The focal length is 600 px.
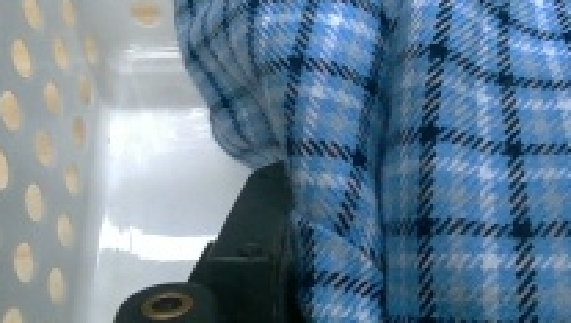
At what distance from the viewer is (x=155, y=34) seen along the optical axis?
190 mm

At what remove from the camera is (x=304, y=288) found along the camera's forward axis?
0.072 metres

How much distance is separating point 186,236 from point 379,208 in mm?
101

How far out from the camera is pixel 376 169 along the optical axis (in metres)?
0.073

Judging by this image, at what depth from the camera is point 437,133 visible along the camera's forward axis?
0.065 metres

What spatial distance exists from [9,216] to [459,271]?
0.099m

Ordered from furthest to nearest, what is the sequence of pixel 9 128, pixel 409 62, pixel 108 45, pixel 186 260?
pixel 108 45
pixel 186 260
pixel 9 128
pixel 409 62

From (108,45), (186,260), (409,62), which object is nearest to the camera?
(409,62)

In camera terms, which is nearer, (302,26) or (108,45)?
(302,26)

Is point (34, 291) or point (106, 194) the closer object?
point (34, 291)

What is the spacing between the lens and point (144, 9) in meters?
0.183

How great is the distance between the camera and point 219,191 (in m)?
0.171

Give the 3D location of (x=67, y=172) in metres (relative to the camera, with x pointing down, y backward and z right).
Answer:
(0.003, -0.157, -0.054)

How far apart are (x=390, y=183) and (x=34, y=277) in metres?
0.097

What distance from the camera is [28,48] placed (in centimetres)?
14.3

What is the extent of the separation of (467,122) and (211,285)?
0.117 ft

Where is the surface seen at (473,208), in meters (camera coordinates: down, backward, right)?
(0.005, -0.063, 0.020)

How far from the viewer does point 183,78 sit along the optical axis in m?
0.189

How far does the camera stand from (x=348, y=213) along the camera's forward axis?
72mm

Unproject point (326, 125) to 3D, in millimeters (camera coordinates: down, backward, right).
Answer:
(-4, -71, 5)

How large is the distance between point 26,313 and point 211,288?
76mm

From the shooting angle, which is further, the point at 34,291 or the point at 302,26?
the point at 34,291

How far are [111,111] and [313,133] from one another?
0.125 metres
